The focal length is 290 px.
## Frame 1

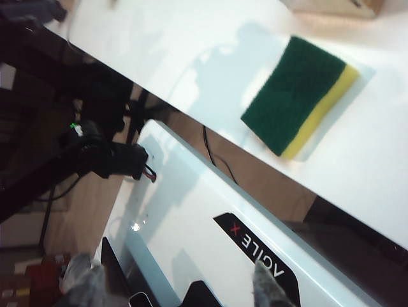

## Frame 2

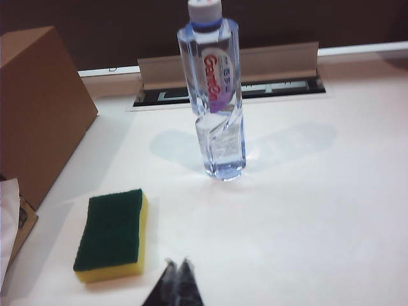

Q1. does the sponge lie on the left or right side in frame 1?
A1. right

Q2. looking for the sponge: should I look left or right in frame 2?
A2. left

